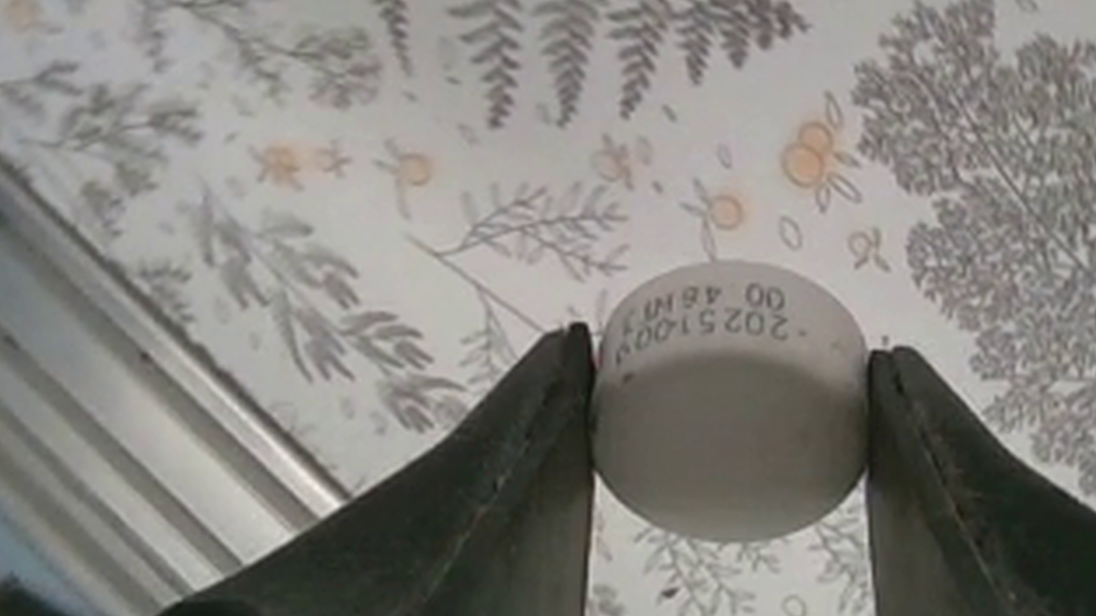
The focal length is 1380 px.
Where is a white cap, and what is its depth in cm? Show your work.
Position in the image: (730, 397)
Endpoints: (730, 264), (730, 540)
Size in pixels = 540 - 264 = 276 px
Real size ≈ 2.9 cm
Depth = focal length × real size / size in pixels = 1380 × 2.9 / 276 = 14.5 cm
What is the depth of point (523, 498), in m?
0.10
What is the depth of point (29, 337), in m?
0.42
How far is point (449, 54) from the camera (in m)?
0.37
